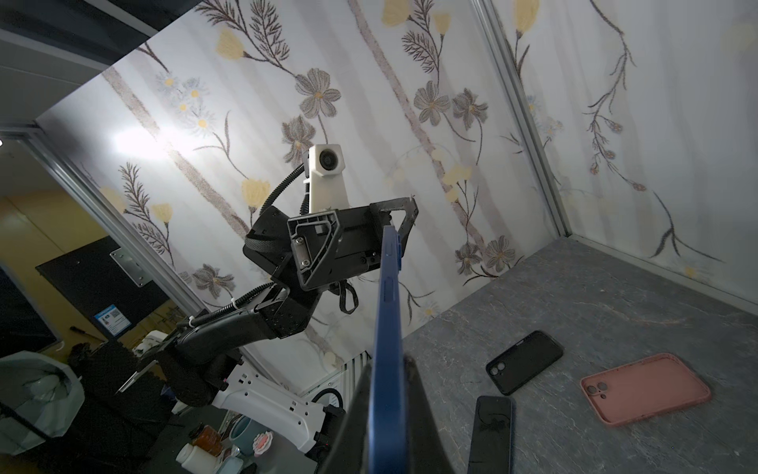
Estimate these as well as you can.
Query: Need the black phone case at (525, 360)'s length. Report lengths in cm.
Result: 15.5 cm.
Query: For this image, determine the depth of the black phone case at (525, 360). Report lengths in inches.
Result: 22.3 in.
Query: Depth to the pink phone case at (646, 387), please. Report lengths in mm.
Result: 429 mm.
